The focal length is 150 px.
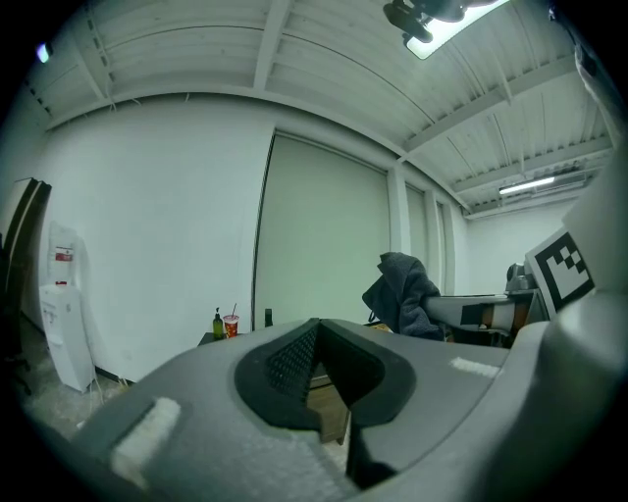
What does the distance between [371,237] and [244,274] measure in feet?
4.440

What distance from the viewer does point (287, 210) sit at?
1.303 m

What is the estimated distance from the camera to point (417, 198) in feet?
7.063

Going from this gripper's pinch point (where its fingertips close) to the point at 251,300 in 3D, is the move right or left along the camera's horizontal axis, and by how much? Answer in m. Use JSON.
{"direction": "left", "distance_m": 0.466}

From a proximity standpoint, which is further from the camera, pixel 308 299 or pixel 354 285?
pixel 354 285

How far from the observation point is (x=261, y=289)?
1.171m

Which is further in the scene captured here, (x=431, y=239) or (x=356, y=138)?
(x=431, y=239)

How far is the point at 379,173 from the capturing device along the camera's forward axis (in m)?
1.811

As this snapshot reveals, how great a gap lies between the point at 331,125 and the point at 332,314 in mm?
1994

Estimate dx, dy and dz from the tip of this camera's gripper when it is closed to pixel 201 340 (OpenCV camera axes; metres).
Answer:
(-0.635, 0.464, 0.503)

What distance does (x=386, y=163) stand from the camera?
1704 mm

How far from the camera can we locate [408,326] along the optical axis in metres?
0.144

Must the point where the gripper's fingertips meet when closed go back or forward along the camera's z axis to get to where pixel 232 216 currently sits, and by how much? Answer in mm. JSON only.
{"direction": "forward", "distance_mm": 813}

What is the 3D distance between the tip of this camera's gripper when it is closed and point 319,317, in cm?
137.7

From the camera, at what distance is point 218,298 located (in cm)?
84.1

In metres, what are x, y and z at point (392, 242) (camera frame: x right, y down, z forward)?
(0.953, -0.054, 1.730)

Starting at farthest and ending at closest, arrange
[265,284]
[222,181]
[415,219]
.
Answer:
1. [415,219]
2. [265,284]
3. [222,181]

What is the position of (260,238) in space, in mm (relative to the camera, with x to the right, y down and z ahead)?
(-466, -70, 1205)

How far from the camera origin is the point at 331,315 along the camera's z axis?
1.381m

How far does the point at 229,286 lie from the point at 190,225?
19.18 inches

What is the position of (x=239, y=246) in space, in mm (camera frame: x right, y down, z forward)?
(-509, -3, 931)

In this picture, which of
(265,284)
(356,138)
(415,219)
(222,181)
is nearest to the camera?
(222,181)

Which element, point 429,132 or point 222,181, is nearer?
point 222,181

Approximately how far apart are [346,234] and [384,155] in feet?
3.868

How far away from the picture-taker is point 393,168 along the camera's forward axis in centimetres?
175.7

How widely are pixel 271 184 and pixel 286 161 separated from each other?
302 mm

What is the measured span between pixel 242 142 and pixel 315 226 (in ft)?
3.172
